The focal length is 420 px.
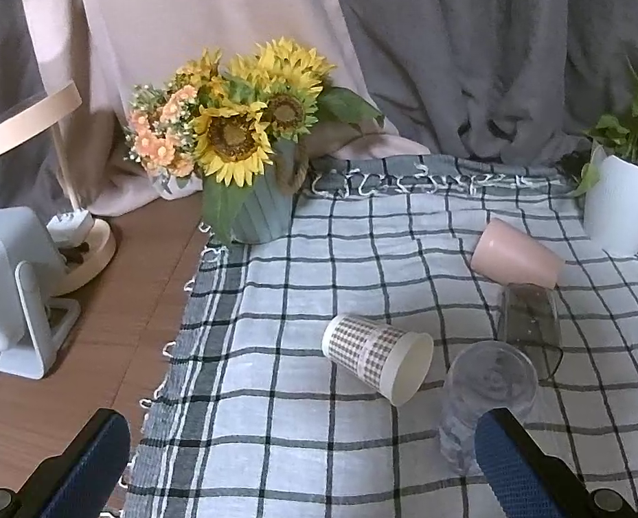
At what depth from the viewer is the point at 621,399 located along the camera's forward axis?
351mm

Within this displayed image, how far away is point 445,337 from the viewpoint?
1.480 feet

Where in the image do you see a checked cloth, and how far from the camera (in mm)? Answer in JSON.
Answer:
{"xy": [306, 479], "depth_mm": 338}

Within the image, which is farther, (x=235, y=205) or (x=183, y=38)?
(x=183, y=38)

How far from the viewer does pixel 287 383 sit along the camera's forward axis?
1.383 feet

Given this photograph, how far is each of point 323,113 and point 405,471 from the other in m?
0.46

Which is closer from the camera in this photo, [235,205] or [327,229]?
[235,205]

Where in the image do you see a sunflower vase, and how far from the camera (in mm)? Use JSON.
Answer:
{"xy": [257, 210], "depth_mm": 573}

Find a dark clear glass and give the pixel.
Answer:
[530, 313]

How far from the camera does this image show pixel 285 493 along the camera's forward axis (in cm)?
32.8

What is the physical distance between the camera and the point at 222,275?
1.855 ft

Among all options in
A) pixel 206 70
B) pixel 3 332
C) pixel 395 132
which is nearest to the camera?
pixel 3 332

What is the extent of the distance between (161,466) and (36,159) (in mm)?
738

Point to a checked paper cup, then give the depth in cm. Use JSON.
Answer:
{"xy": [375, 358], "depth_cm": 37.0}

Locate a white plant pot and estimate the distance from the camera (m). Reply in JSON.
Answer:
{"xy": [625, 203], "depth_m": 0.474}

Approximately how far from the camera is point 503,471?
90 millimetres

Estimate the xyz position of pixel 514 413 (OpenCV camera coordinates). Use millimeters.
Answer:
(134, 102, 249)

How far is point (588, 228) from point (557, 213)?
0.07 meters

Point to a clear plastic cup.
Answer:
(485, 403)

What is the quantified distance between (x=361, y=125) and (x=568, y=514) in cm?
62.7

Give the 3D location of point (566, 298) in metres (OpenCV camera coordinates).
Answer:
(0.320, 0.045, 0.477)

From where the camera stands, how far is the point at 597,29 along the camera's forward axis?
48.0 centimetres

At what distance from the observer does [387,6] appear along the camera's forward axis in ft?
1.73
